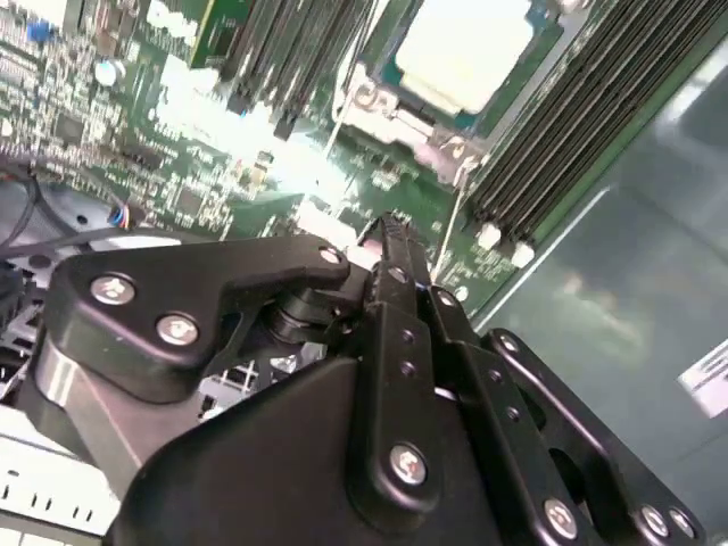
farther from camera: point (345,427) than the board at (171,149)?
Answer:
No
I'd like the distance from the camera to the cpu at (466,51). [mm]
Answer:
177 mm from the camera.
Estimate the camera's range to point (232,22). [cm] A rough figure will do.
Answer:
Looks like 16 cm.
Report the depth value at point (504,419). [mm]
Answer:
82 mm.
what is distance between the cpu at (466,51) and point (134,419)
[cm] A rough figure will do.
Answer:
The distance is about 17 cm.
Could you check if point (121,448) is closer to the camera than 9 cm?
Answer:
Yes
